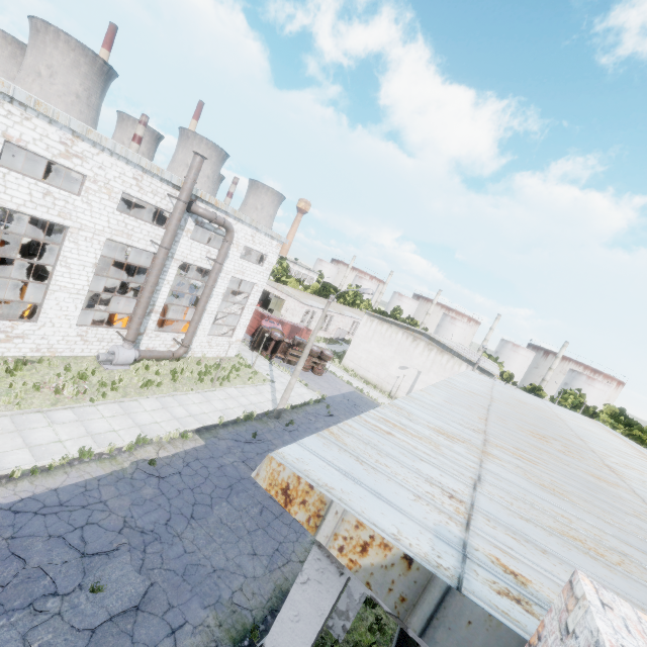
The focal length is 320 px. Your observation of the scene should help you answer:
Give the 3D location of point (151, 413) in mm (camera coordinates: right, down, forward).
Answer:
(-8667, 4549, 16266)

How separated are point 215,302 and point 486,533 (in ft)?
78.9

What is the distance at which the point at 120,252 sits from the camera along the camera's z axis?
38219 mm

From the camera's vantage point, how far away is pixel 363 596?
966 centimetres

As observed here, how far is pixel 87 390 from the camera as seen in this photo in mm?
15477

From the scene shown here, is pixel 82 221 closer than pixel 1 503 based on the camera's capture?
No

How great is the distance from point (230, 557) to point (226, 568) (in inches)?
16.8

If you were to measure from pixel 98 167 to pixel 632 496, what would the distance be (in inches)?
837

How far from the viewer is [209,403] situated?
64.4ft

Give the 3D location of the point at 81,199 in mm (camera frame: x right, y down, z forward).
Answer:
(-11402, -5832, 15234)

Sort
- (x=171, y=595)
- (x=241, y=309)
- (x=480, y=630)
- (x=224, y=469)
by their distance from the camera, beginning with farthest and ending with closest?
(x=241, y=309) > (x=224, y=469) > (x=171, y=595) > (x=480, y=630)

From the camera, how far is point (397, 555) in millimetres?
2217

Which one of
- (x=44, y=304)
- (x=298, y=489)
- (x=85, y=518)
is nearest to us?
(x=298, y=489)

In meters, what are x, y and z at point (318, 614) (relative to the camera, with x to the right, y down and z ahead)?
(-0.04, 2.62, 2.92)

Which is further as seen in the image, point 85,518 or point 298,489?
point 85,518

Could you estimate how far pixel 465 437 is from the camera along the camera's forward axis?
17.9ft

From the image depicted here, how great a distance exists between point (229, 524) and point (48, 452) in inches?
278

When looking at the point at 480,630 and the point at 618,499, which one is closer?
the point at 480,630

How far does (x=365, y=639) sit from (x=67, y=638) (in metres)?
8.29

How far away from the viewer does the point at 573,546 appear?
312 cm

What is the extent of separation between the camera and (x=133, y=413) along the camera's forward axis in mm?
15695

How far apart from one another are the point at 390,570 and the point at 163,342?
2322 cm

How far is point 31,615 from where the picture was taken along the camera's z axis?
24.5 feet
